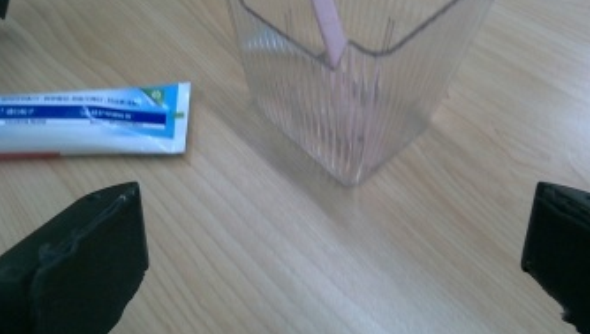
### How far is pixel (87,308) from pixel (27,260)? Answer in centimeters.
1.4 cm

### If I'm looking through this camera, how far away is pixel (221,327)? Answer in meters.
0.189 m

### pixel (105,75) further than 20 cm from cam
yes

